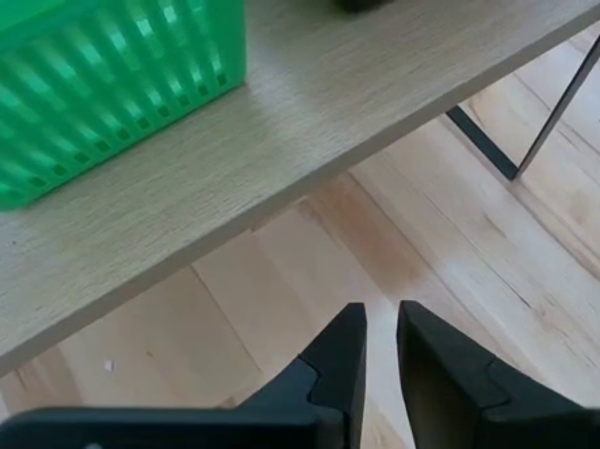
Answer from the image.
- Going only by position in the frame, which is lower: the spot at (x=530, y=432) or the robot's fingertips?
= the spot at (x=530, y=432)
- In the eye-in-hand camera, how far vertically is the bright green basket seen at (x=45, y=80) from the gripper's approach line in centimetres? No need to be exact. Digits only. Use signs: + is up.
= 6
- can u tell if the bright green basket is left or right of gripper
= left
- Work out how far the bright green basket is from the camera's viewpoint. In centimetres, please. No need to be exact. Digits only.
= 10
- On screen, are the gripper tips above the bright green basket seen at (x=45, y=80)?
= no
